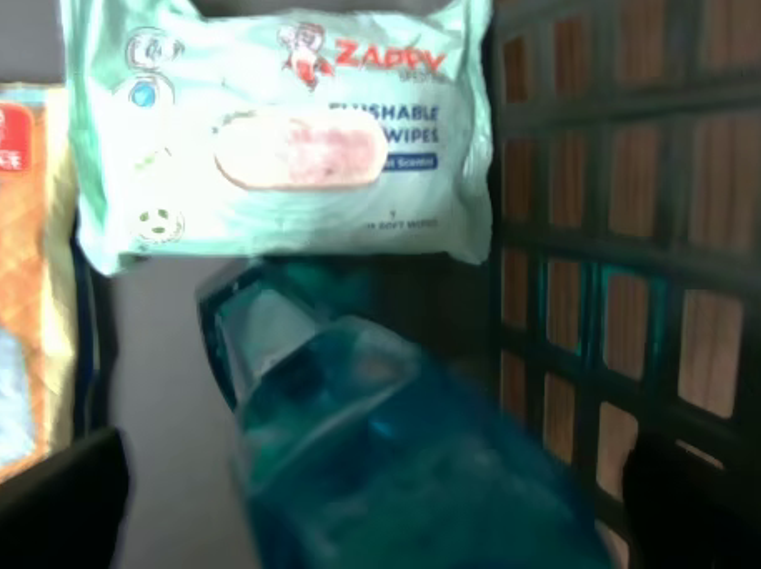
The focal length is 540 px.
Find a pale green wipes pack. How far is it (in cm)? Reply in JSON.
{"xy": [280, 133], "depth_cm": 13.8}
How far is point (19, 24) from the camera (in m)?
0.143
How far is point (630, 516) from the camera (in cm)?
8.8
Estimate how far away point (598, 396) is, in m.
0.146
